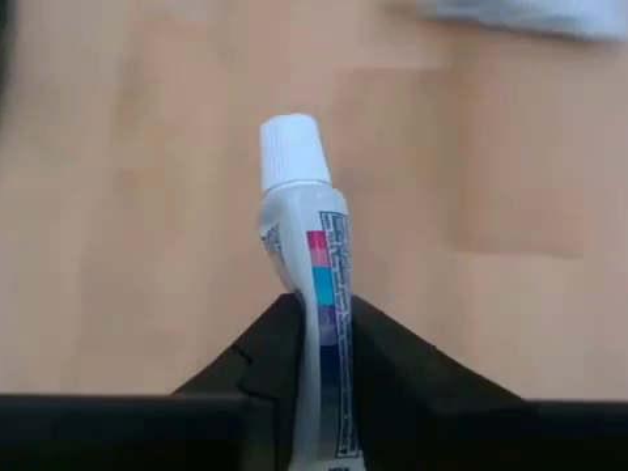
[request] which of the spot at [0, 34] and the spot at [404, 365] does the camera see from farther away
[reply] the spot at [0, 34]
[request] Please tell me the depth of the spot at [144, 287] as seen from the camera.
[reply] 0.162 m
[request] What's the range from the camera to the spot at [415, 69]?
[reply] 0.182 m
[request] How far away does the spot at [578, 346] sit from the point where this was shot?
[reply] 0.159 m
